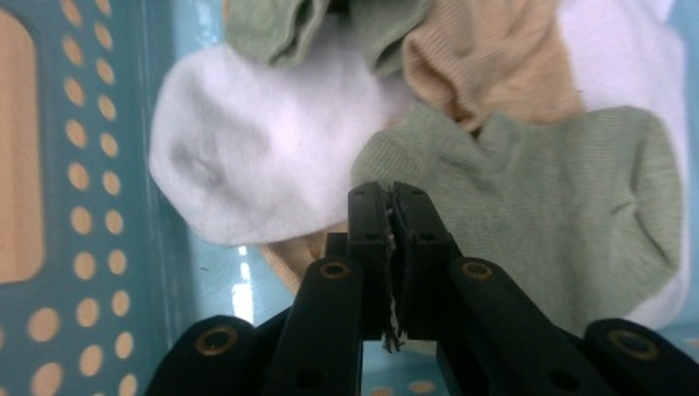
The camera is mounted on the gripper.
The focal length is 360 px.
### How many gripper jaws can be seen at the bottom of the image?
Two jaws

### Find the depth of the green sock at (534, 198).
Roughly 12.8 centimetres.

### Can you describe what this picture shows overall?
A black gripper is reaching down into a blue plastic basket with round holes in its side. Inside the basket is a loose pile of socks in white, green and beige.

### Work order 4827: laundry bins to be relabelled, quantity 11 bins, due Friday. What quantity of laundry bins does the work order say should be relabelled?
11 bins

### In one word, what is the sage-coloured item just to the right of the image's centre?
Sock

